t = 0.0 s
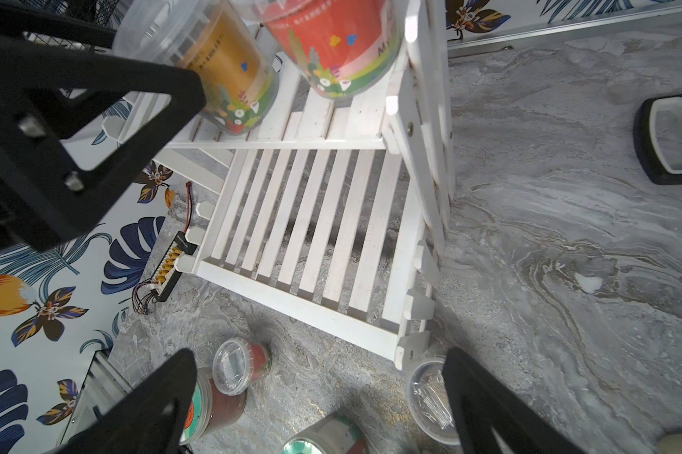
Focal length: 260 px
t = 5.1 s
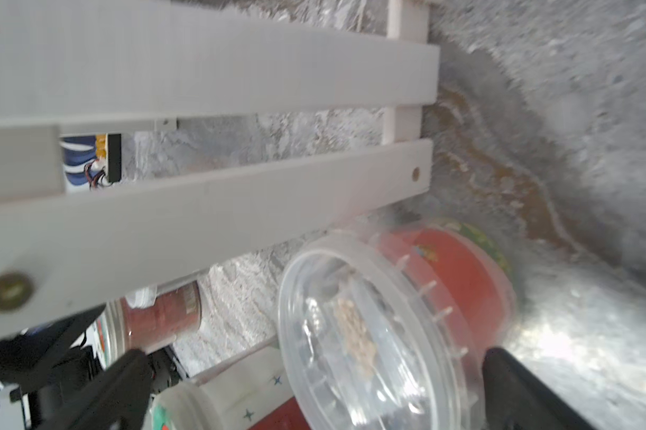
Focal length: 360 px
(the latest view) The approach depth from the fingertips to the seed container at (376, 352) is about 7 mm.
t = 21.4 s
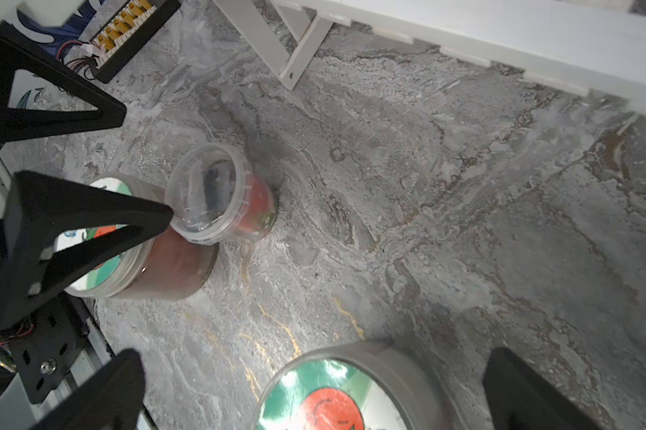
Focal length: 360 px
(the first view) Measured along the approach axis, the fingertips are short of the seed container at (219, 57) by 98 mm.
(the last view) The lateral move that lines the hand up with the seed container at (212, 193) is 78 mm left.
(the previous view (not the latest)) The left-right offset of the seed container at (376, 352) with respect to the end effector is 16 mm right.
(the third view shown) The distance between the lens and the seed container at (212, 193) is 253 mm.
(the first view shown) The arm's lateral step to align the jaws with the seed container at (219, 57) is 56 mm left.
